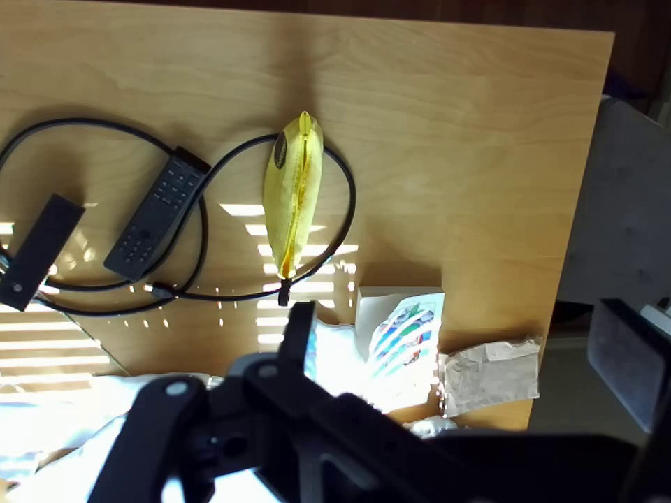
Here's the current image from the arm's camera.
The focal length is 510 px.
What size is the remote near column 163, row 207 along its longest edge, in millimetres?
Lengthwise, the remote near column 163, row 207 comes in at around 181 millimetres.
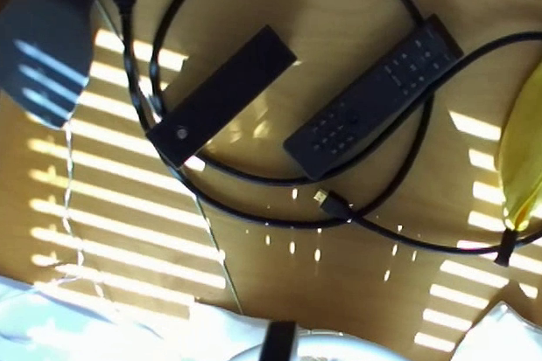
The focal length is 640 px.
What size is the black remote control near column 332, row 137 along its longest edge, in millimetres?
Lengthwise, the black remote control near column 332, row 137 comes in at around 175 millimetres.
